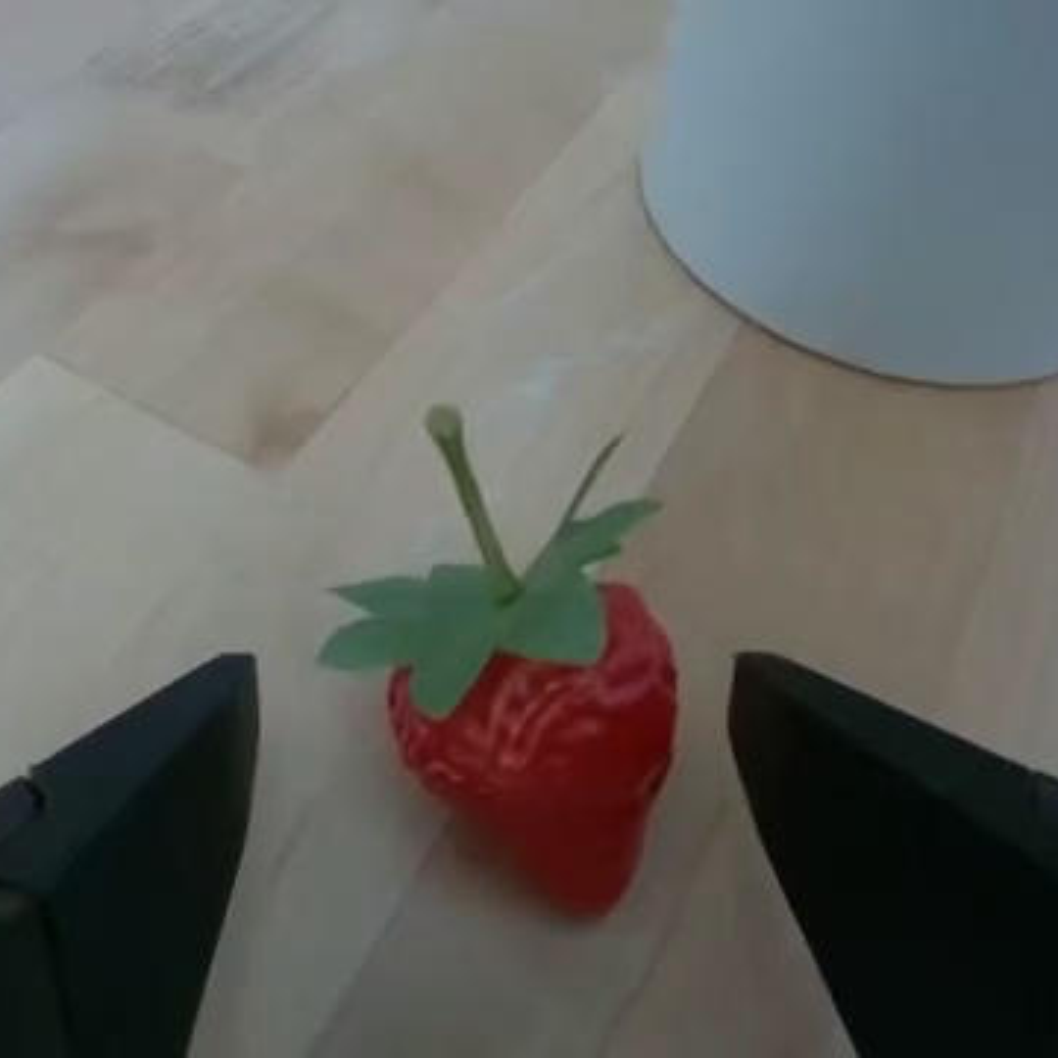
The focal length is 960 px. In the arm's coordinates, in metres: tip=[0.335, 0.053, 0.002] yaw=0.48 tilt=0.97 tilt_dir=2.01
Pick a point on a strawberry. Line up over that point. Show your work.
Strawberry: pixel (533, 721)
Going straight down, the gripper lands at: (504, 704)
Offset right in the image ≈ 0.000 m
Offset up in the image ≈ -0.008 m
Image right, in the arm's axes = (cos(yaw), sin(yaw)) = (cos(0.48), sin(0.48)) = (0.887, 0.462)
Image up, in the arm's axes = (-sin(yaw), cos(yaw)) = (-0.462, 0.887)
Move = offset right × image right + offset up × image up = 0.000 × (0.887, 0.462) + (-0.008) × (-0.462, 0.887) = (0.004, -0.007) m
Goal = tip + move = (0.335, 0.053) + (0.004, -0.007) = (0.339, 0.046) m
Length of the move = √(0.004² + (-0.007)²) = 0.008 m
Lined up before moving (within 0.02 m)? 0.008 < 0.02, so yes
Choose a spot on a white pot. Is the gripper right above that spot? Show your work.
White pot: pixel (968, 177)
Going straight down, the gripper lands at: (504, 704)
Offset right in the image ≈ 0.063 m
Offset up in the image ≈ 0.067 m
Image right, in the arm's axes = (cos(yaw), sin(yaw)) = (cos(0.48), sin(0.48)) = (0.887, 0.462)
Image up, in the arm's axes = (-sin(yaw), cos(yaw)) = (-0.462, 0.887)
Move = offset right × image right + offset up × image up = 0.063 × (0.887, 0.462) + 0.067 × (-0.462, 0.887) = (0.025, 0.089) m
Goal = tip + move = (0.335, 0.053) + (0.025, 0.089) = (0.360, 0.142) m
Length of the move = √(0.025² + 0.089²) = 0.092 m
Lined up (within 0.02 m)? 0.092 ≥ 0.02, so no
